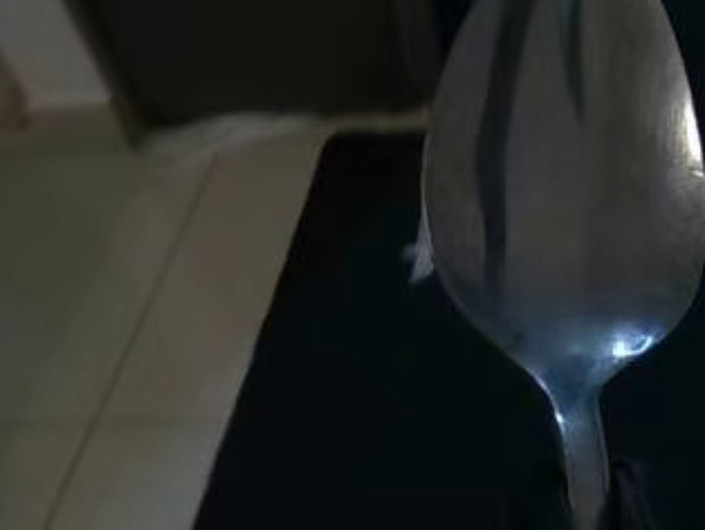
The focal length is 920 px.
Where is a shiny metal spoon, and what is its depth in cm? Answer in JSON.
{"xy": [564, 183], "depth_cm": 12.0}
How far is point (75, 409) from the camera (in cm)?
105.2
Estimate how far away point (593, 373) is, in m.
0.120
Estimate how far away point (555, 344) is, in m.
0.120
